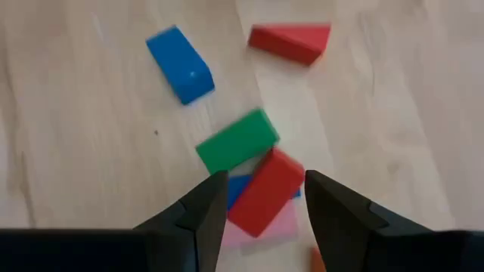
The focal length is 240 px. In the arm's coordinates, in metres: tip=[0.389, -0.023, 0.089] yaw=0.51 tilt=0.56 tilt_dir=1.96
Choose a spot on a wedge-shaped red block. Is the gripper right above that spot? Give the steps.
Wedge-shaped red block: at (291, 41)
Going straight down, the gripper lands at: (251, 181)
Error right in the image ≈ 0.032 m
Error up in the image ≈ 0.109 m
Image right, in the arm's axes = (cos(yaw), sin(yaw)) = (cos(0.51), sin(0.51)) = (0.873, 0.488)
Image up, in the arm's axes = (-sin(yaw), cos(yaw)) = (-0.488, 0.873)
Move = error right · image right + error up · image up = 0.032 · (0.873, 0.488) + 0.109 · (-0.488, 0.873) = (-0.025, 0.111) m
New position = tip + move = (0.389, -0.023) + (-0.025, 0.111) = (0.364, 0.088) m
Length of the move = √((-0.025)² + 0.111²) = 0.114 m
Lined up (within 0.02 m)? 0.114 ≥ 0.02, so no
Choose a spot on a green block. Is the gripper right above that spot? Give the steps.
Green block: at (237, 141)
Going straight down, the gripper lands at: (251, 181)
Error right in the image ≈ -0.009 m
Error up in the image ≈ 0.030 m
Image right, in the arm's axes = (cos(yaw), sin(yaw)) = (cos(0.51), sin(0.51)) = (0.873, 0.488)
Image up, in the arm's axes = (-sin(yaw), cos(yaw)) = (-0.488, 0.873)
Move = error right · image right + error up · image up = -0.009 · (0.873, 0.488) + 0.030 · (-0.488, 0.873) = (-0.022, 0.022) m
New position = tip + move = (0.389, -0.023) + (-0.022, 0.022) = (0.367, -0.001) m
Length of the move = √((-0.022)² + 0.022²) = 0.031 m
Lined up (within 0.02 m)? 0.031 ≥ 0.02, so no
